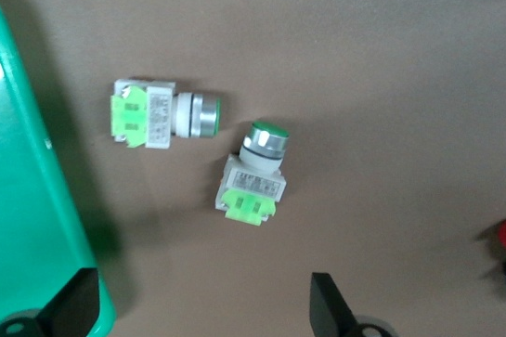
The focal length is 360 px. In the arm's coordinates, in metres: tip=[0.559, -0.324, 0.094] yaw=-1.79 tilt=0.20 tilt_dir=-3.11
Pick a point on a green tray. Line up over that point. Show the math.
Green tray: pixel (6, 240)
Spot straight below the gripper: (206, 205)
Error right in the picture ≈ -0.146 m
Error up in the picture ≈ -0.022 m
Picture right, in the arm's axes = (cos(yaw), sin(yaw)) = (cos(-1.79), sin(-1.79)) = (-0.217, -0.976)
Picture up, in the arm's axes = (-sin(yaw), cos(yaw)) = (0.976, -0.217)
Move = error right × picture right + error up × picture up = -0.146 × (-0.217, -0.976) + (-0.022) × (0.976, -0.217) = (0.010, 0.147) m
Target = tip + move = (0.559, -0.324) + (0.010, 0.147) = (0.569, -0.177) m
Length of the move = √(0.010² + 0.147²) = 0.147 m
Lined up before moving (within 0.02 m)? 0.147 ≥ 0.02, so no
